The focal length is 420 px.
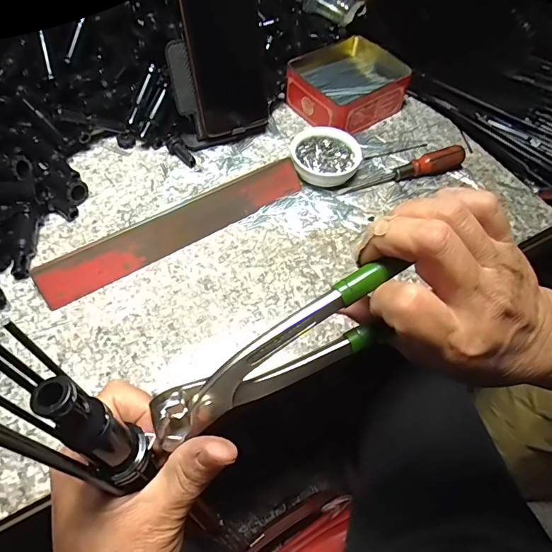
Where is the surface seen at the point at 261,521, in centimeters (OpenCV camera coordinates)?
(-3.3, 56.6, 97.3)

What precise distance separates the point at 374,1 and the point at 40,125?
58.1cm

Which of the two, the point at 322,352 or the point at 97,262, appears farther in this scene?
the point at 97,262

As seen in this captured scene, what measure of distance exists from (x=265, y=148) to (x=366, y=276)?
321 millimetres

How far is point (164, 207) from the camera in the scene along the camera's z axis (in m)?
0.42

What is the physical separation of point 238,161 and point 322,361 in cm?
30.8

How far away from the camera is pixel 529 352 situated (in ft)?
0.72

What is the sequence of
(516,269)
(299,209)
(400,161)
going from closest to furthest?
(516,269)
(299,209)
(400,161)

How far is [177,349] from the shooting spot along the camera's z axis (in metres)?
0.34

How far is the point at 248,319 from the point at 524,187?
344mm

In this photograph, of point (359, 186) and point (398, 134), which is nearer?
point (359, 186)

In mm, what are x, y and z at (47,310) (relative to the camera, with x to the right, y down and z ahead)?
(-192, 29, 354)

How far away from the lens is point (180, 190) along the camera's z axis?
1.435 ft

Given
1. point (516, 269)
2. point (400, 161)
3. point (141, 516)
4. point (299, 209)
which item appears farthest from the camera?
point (400, 161)

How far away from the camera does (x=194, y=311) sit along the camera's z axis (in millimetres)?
359

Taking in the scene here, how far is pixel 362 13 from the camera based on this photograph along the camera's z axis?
2.259 feet

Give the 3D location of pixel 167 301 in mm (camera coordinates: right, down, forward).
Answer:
(-94, 22, 364)

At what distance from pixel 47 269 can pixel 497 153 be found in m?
0.49

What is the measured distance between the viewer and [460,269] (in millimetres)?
179

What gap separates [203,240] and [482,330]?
0.27 m

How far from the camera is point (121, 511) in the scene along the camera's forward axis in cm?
18.0

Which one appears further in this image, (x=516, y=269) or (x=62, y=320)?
(x=62, y=320)

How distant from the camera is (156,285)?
372 millimetres
